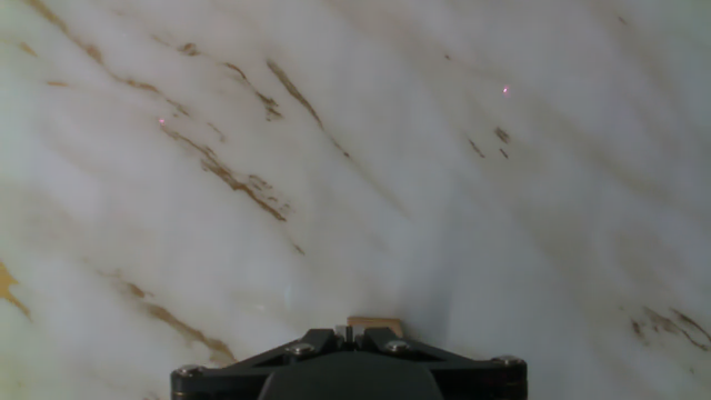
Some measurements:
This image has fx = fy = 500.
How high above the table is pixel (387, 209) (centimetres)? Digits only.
0.0
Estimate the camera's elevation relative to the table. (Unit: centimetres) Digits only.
28.8
